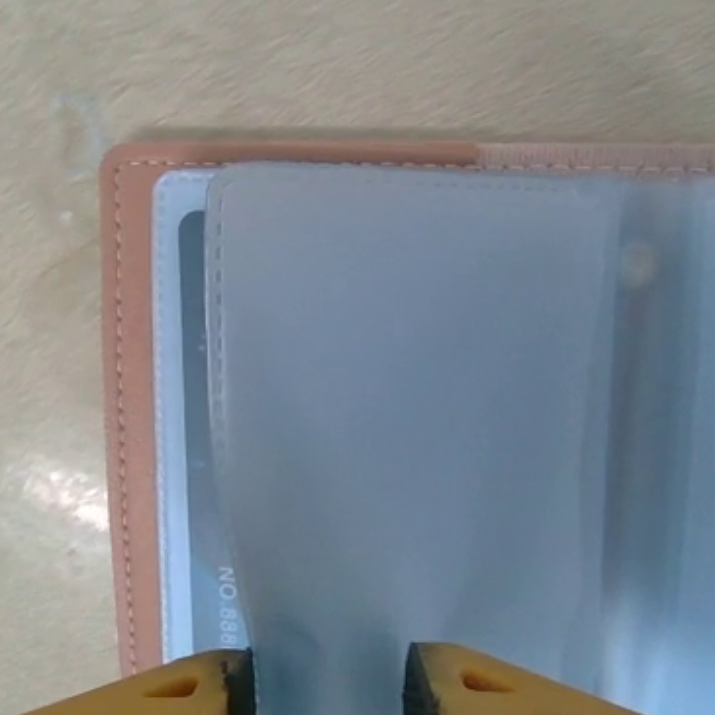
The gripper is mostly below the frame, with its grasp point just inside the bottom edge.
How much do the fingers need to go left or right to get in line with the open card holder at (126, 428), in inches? Left: 1.4 inches.
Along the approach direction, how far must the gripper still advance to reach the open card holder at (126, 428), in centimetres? 4.8 centimetres.
